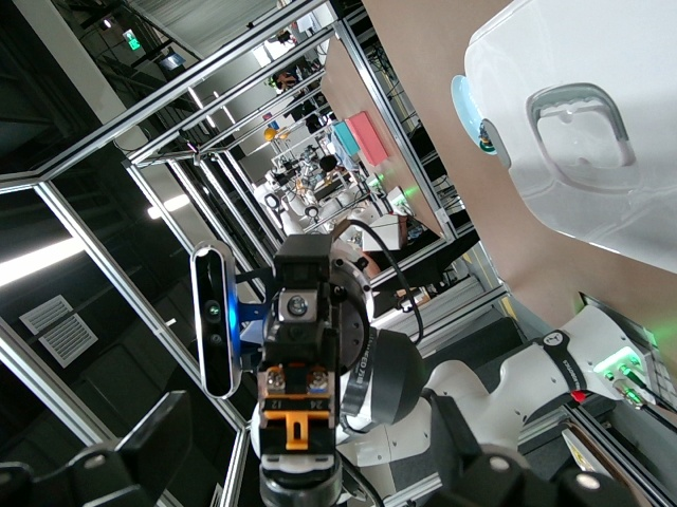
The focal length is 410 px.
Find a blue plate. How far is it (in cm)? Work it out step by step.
Position in the image: (467, 110)
Opposite edges: (454, 77), (483, 151)
Apparent size = sqrt((483 - 454)^2 + (151 - 77)^2) = 79 px
True size: about 17.2 cm
Distance = focal length * true size / apparent size = 410 * 17.2 / 79 = 89.3 cm
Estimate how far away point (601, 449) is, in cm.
149.2
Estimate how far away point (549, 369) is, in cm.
82.0
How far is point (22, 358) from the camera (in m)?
1.043
